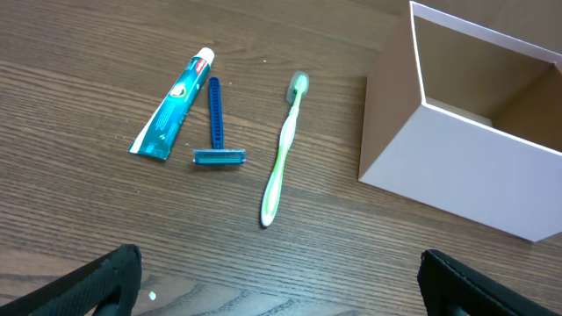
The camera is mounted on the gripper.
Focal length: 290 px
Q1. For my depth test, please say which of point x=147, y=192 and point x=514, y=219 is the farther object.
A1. Point x=514, y=219

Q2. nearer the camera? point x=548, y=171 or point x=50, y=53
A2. Point x=548, y=171

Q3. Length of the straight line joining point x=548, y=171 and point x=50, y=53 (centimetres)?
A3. 44.9 centimeters

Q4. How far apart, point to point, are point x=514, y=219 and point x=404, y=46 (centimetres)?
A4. 19.1 centimeters

